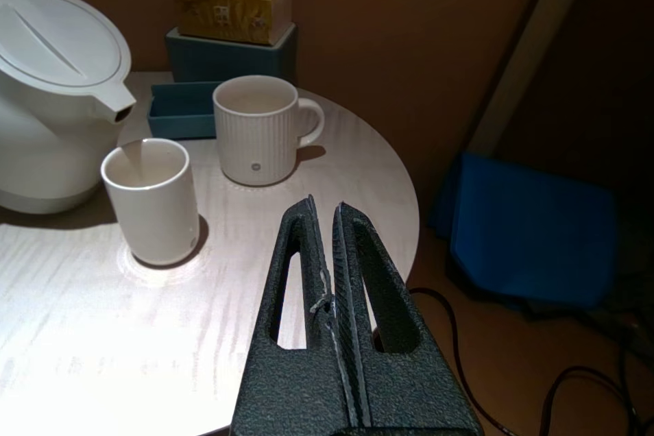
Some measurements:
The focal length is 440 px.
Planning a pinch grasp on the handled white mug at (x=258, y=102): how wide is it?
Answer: 12.1 centimeters
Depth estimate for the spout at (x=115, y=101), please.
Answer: 34.9 centimeters
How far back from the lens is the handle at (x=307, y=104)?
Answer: 47.8 centimeters
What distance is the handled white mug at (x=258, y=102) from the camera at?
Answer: 50.6 centimeters
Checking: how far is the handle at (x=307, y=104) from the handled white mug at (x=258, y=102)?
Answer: 6.4 centimeters
